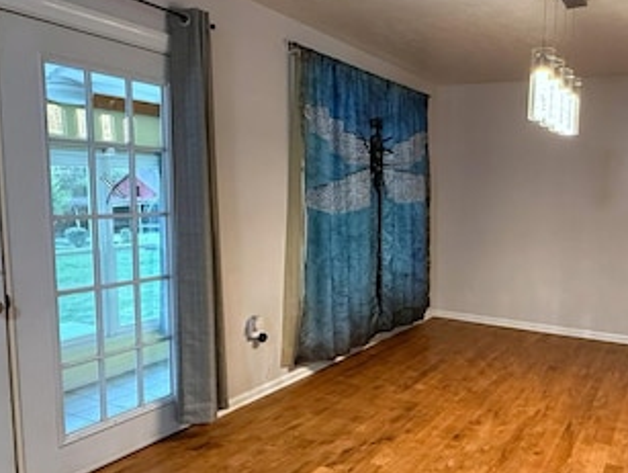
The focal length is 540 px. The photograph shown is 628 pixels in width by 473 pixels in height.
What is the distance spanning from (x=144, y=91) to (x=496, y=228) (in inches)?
138

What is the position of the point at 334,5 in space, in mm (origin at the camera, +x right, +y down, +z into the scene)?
(163, -1390, 3335)

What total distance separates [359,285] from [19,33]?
8.84 ft

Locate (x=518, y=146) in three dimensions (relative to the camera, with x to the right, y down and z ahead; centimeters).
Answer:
(203, -89, 499)

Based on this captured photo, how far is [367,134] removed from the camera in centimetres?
444

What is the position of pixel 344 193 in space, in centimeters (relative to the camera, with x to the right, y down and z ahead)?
(28, -33, 421)

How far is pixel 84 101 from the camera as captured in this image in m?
2.78

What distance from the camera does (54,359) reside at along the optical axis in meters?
2.72

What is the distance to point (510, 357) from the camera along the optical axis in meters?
4.24

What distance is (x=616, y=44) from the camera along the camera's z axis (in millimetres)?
3448

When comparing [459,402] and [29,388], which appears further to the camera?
[459,402]

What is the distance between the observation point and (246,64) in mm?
3464

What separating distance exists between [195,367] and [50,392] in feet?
2.19

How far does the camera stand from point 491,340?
15.5 ft

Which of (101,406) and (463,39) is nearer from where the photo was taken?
(101,406)

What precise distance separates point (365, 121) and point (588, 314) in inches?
108

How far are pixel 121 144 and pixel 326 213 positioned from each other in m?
1.52

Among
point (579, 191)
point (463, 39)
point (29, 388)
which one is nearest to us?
point (29, 388)

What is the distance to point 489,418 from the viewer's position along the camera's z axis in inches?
122

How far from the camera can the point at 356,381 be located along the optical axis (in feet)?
12.8

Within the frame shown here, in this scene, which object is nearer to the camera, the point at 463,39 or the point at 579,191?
the point at 463,39

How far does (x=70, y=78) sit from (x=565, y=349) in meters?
4.01

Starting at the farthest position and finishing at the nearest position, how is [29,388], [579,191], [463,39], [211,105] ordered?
[579,191], [463,39], [211,105], [29,388]
